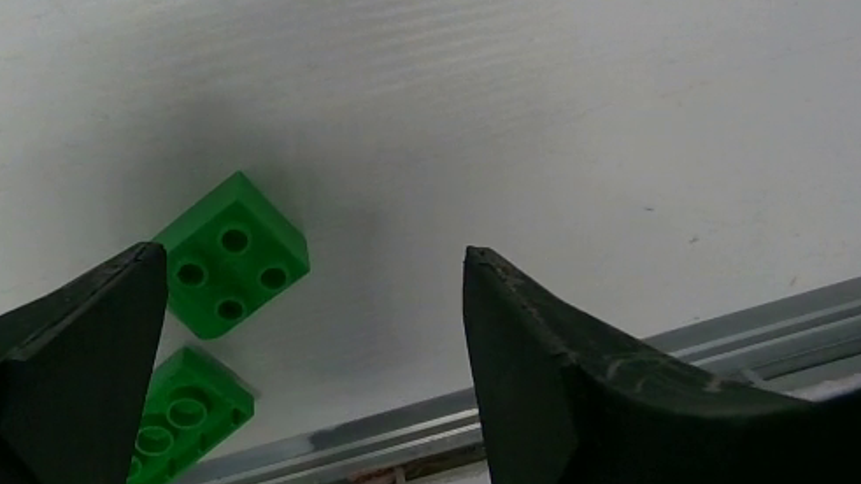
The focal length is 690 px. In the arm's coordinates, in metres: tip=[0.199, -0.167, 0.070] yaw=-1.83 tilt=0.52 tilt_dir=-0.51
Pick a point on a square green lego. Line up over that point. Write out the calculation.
Square green lego: pixel (234, 251)
Spot straight below the gripper: (291, 165)
Offset right in the image ≈ -0.017 m
Offset up in the image ≈ -0.017 m
Image right, in the arm's axes = (cos(yaw), sin(yaw)) = (cos(-1.83), sin(-1.83)) = (-0.256, -0.967)
Image up, in the arm's axes = (-sin(yaw), cos(yaw)) = (0.967, -0.256)
Move = offset right * image right + offset up * image up = -0.017 * (-0.256, -0.967) + (-0.017) * (0.967, -0.256) = (-0.012, 0.021) m
Target = tip + move = (0.199, -0.167) + (-0.012, 0.021) = (0.187, -0.146) m
Length of the move = sqrt((-0.012)^2 + 0.021^2) = 0.024 m
Lined up already (within 0.02 m)? 0.024 >= 0.02, so no
